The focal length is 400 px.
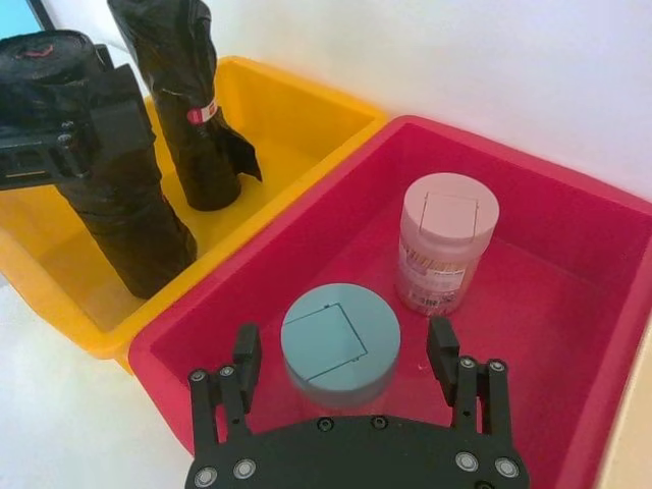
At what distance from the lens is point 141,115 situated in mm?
175

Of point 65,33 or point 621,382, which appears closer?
point 621,382

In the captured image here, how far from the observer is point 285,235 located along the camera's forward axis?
225 millimetres

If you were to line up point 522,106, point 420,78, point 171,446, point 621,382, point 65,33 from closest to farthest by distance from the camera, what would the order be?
point 621,382, point 65,33, point 171,446, point 522,106, point 420,78

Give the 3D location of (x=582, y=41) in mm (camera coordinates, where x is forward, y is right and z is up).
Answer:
(207, 133, 107)

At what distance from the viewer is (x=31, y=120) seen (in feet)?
0.530

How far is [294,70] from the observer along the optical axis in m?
0.350

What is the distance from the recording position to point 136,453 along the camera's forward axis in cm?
21.6

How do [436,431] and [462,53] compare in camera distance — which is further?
[462,53]

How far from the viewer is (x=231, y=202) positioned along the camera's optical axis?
12.95 inches

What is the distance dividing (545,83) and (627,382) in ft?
0.547

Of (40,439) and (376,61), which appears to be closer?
(40,439)

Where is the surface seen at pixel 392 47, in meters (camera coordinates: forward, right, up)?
(0.278, 0.045, 0.138)

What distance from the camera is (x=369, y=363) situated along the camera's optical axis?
0.506ft

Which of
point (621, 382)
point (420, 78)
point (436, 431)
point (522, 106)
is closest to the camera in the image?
point (436, 431)

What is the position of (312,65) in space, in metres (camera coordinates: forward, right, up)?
(0.335, -0.013, 0.150)

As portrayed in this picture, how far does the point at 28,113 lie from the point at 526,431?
28.1 centimetres

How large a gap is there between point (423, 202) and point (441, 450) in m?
0.137

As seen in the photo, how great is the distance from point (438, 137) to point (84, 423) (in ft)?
0.925

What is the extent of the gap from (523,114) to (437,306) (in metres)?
0.132

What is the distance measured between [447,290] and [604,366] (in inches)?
3.37

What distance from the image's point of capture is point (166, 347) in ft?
0.613

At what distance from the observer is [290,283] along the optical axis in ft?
0.833
